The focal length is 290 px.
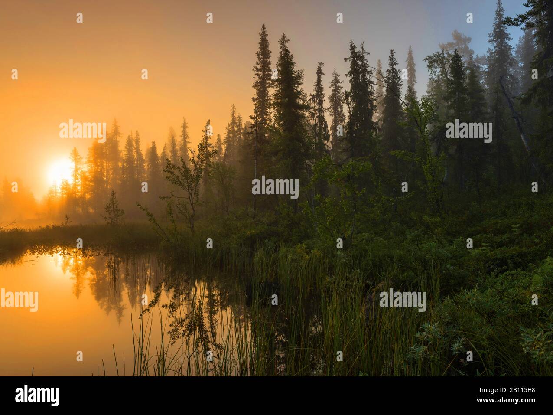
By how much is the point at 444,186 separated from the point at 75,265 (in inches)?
1191

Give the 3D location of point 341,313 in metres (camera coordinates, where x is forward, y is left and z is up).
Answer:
(6.12, -1.36, -2.21)

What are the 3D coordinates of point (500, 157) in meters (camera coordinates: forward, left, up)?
(27.60, -21.08, 4.74)

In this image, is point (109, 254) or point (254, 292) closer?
point (254, 292)

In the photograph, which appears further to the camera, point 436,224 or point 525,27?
point 525,27

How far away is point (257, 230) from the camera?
16.6 meters

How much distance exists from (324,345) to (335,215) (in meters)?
6.66

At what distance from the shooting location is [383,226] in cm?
1506

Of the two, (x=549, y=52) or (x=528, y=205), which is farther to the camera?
(x=549, y=52)

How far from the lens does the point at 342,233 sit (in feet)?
36.7

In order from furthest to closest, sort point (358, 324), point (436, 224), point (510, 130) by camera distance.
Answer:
point (510, 130), point (436, 224), point (358, 324)

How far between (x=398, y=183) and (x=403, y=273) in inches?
721

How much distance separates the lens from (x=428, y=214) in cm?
1509

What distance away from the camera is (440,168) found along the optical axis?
12.7 metres

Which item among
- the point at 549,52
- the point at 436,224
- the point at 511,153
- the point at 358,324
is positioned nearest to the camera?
the point at 358,324

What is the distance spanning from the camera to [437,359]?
4105 mm

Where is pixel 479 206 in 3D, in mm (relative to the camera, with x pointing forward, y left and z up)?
(19202, -13280, 60)

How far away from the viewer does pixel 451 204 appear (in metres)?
21.5

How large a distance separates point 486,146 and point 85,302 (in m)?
32.8

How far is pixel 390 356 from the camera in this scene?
4630mm

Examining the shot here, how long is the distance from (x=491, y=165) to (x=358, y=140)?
615 inches

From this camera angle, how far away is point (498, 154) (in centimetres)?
2713

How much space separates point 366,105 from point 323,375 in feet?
83.8
